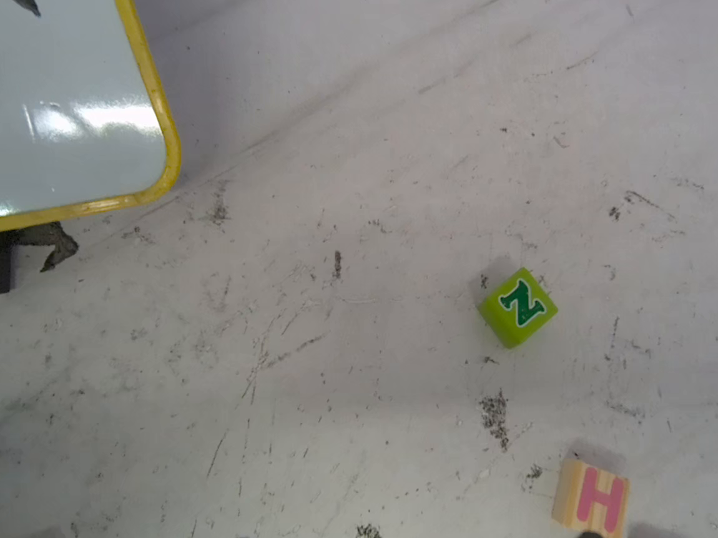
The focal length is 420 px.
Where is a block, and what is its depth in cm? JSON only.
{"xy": [517, 308], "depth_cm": 22.1}
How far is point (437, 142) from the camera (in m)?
0.264
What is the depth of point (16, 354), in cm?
21.2
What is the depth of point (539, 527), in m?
0.215
